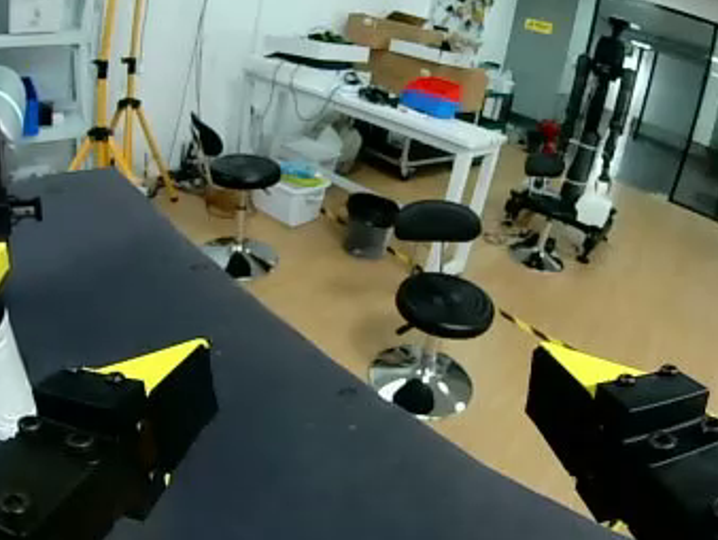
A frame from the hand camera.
Need to know the nearer one: point [120, 470] or point [546, 296]. Reply in plain English.
Answer:
Of the two, point [120, 470] and point [546, 296], the one nearest the camera is point [120, 470].
What is the distance between the camera and point [670, 83]? No need to be exact. Reply in plain English.
Answer:
The depth of point [670, 83] is 4.0 m.
Depth reading at point [292, 251]? No need to be exact. Reply in plain English.
Answer:
From the lens, point [292, 251] is about 2.2 m away.
Of point [517, 224] and point [687, 439], which has the smaller depth? Reply in plain English.
Answer:
Comparing how far point [517, 224] and point [687, 439] are from the camera, the nearer is point [687, 439].
For this image, determine the depth of point [680, 213]. No need to be exact. Reply in plain English.
Answer:
From the lens, point [680, 213] is about 4.1 m away.
What's the 3D distance point [120, 470] to point [517, 224]? No need to be exact. Reply in plain English.
Answer:
The segment joining point [120, 470] and point [517, 224] has a length of 3.2 m.
Any idea how far point [292, 251] is from point [687, 439]? No need to be exact. Reply in plain English.
Answer:
The direct distance between point [292, 251] and point [687, 439] works out to 2.2 m.
